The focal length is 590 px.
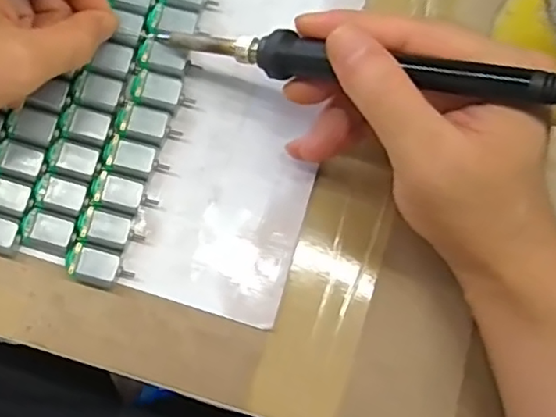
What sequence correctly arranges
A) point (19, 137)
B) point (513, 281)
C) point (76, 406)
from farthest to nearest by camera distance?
point (76, 406), point (19, 137), point (513, 281)

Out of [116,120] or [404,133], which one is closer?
[404,133]

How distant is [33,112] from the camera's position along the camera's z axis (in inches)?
11.56

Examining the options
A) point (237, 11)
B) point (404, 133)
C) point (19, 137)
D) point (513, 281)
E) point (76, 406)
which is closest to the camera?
point (404, 133)

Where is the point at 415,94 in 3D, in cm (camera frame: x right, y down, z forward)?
(5.1, -4.3, 23.7)

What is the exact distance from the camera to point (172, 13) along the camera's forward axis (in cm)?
31.6

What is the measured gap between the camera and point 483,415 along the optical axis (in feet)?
1.007

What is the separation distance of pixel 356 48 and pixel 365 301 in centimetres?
13.2

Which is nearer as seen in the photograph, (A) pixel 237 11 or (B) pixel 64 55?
(B) pixel 64 55

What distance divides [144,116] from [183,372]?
5.27 inches

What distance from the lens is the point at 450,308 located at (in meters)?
0.313

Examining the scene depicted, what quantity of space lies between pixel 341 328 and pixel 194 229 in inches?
3.58

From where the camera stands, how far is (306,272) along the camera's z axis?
12.22 inches

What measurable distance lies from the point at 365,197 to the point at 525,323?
9.8 centimetres

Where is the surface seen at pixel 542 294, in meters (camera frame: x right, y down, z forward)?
(0.106, 0.036, 0.260)

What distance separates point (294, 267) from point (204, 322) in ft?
0.179

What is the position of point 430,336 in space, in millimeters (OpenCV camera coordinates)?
(75, 65, 312)

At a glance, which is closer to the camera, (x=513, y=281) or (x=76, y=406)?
(x=513, y=281)

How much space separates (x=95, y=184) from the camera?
11.43 inches

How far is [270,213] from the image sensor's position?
313mm

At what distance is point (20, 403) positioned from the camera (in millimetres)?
406

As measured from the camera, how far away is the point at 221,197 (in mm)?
312

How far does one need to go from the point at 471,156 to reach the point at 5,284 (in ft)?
0.744
